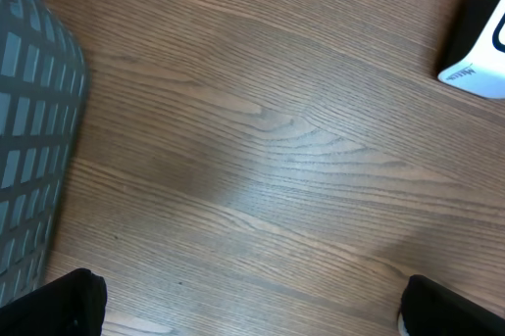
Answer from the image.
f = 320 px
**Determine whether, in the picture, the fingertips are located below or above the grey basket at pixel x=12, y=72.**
below

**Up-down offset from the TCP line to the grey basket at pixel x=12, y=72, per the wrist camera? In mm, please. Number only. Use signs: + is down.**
-45

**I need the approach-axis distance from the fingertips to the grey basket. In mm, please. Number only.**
124

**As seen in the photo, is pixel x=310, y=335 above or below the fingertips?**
below

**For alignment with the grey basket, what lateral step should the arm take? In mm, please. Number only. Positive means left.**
+141

